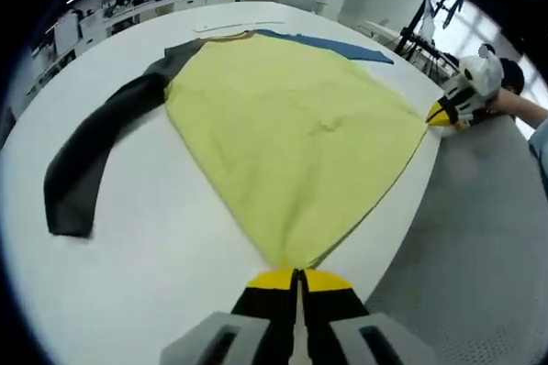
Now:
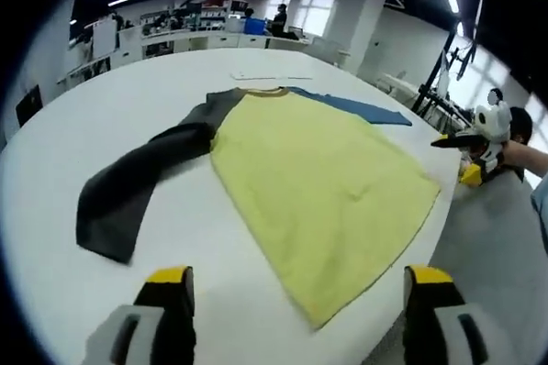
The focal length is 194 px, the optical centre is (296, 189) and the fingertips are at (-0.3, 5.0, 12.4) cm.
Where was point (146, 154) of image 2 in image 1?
[100, 115]
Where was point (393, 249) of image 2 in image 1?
[376, 187]
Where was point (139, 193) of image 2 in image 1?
[97, 159]
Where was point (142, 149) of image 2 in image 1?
[97, 111]
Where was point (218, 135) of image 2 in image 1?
[173, 83]
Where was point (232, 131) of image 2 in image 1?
[190, 80]
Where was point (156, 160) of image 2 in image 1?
[111, 120]
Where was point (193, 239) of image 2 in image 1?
[148, 196]
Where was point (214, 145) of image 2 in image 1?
[168, 94]
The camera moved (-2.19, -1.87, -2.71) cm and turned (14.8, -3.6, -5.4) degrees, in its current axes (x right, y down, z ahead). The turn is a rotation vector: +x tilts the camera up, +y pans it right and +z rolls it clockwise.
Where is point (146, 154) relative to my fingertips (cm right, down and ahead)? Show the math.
Same point in image 1: (100, 115)
Lens distortion: too large to triangulate
Estimated depth ≈ 15.7 cm
Right of the camera ≈ -15.8 cm
Down from the camera ≈ -3.6 cm
From the fingertips = (right, down, depth) − fingertips = (-15.8, -3.6, 15.7) − (-0.3, 5.0, 12.4) = (-15.5, -8.6, 3.3) cm
If I closed now, would that point be between the fingertips? no
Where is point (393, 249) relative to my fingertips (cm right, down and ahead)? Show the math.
Same point in image 1: (376, 187)
Lens distortion: too large to triangulate
Estimated depth ≈ 20.2 cm
Right of the camera ≈ 11.5 cm
Down from the camera ≈ 7.2 cm
From the fingertips = (right, down, depth) − fingertips = (11.5, 7.2, 20.2) − (-0.3, 5.0, 12.4) = (11.8, 2.2, 7.8) cm
If I closed now, would that point be between the fingertips? no
